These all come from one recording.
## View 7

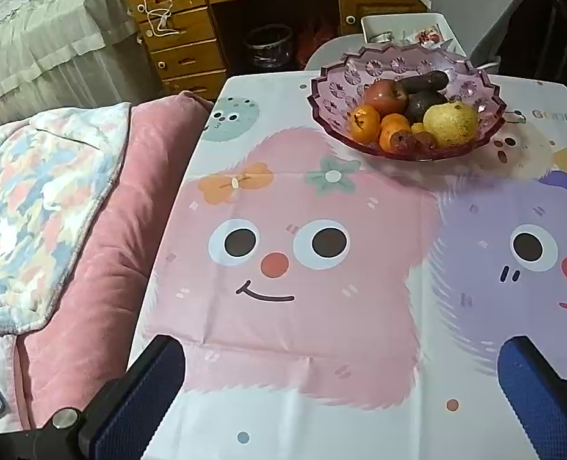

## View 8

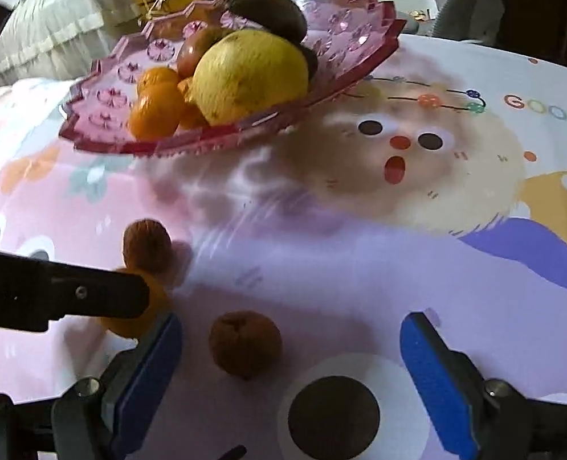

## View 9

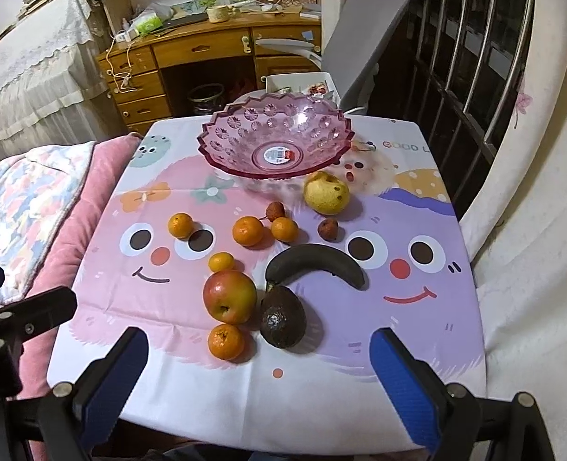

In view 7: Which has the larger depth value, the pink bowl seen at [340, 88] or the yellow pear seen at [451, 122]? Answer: the pink bowl
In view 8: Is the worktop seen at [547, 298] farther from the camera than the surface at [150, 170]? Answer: nope
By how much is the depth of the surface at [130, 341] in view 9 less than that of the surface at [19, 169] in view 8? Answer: 233mm
